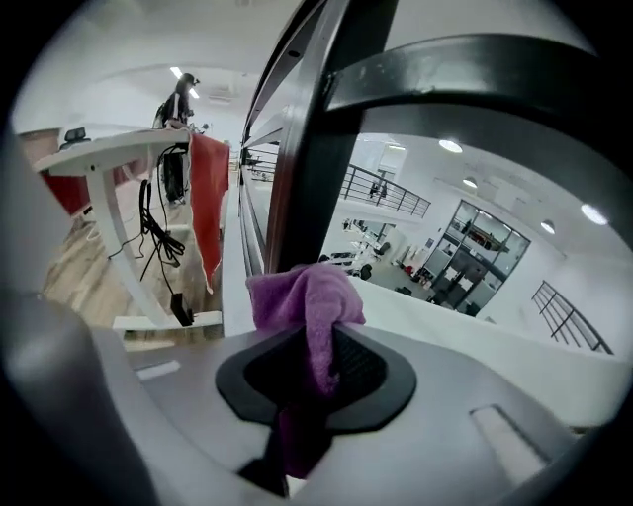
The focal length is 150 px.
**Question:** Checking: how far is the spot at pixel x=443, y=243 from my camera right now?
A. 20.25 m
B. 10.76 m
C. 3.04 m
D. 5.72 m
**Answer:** D. 5.72 m

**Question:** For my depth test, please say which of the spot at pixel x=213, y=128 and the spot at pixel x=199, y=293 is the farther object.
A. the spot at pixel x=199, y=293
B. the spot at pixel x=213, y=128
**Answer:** B. the spot at pixel x=213, y=128

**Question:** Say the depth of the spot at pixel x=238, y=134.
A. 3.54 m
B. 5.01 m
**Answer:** B. 5.01 m

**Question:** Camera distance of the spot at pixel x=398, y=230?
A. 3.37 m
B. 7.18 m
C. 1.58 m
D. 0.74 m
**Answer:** B. 7.18 m

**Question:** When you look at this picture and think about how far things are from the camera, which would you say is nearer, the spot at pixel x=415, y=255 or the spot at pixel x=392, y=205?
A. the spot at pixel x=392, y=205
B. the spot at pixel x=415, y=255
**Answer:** A. the spot at pixel x=392, y=205

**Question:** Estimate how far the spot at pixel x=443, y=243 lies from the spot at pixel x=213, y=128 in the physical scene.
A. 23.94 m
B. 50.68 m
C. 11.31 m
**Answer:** C. 11.31 m

